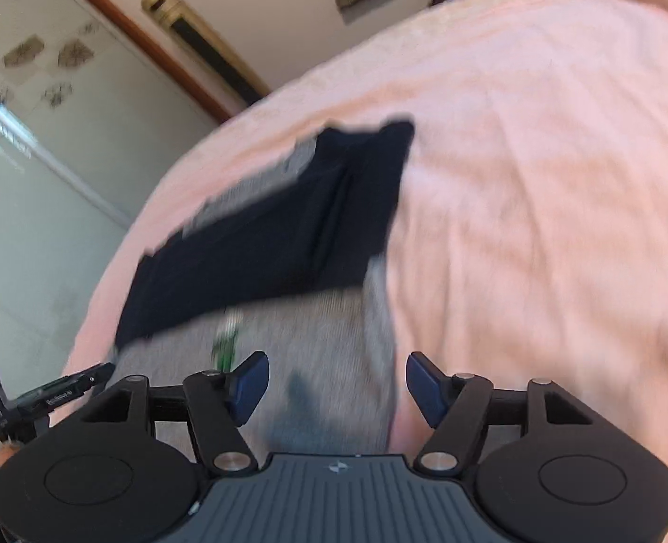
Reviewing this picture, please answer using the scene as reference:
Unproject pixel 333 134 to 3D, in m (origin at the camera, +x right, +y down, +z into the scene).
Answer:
(-0.001, -0.121, 0.296)

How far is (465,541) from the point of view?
0.123 ft

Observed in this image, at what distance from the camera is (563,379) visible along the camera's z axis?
93 mm

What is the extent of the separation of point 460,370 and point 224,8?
1.50m

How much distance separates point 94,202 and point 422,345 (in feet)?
3.85

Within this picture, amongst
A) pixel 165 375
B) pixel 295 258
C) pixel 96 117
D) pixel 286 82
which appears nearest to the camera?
pixel 295 258

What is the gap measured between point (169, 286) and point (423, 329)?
0.884 ft

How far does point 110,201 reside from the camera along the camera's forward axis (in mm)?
1003

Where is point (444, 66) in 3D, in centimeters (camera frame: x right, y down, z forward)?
(9.6, -18.0, 26.0)

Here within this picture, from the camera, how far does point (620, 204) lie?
0.353 feet

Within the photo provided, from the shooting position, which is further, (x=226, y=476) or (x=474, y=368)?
(x=474, y=368)

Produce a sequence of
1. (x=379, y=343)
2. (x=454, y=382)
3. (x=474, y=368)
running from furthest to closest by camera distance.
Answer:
1. (x=379, y=343)
2. (x=474, y=368)
3. (x=454, y=382)

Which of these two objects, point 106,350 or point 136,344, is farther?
point 106,350

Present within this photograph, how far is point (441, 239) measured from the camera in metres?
0.16

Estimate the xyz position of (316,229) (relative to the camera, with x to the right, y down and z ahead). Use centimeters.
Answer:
(-1.0, -2.5, 20.9)

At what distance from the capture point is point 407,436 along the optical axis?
11.7 cm

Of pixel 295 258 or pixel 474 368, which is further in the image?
pixel 295 258

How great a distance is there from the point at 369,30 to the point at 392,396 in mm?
1360

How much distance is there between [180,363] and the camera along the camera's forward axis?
9.59 inches

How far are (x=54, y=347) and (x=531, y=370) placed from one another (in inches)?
41.50

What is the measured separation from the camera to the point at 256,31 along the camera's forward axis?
1135mm

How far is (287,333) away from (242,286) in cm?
6.2

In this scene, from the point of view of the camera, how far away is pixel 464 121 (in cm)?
19.9
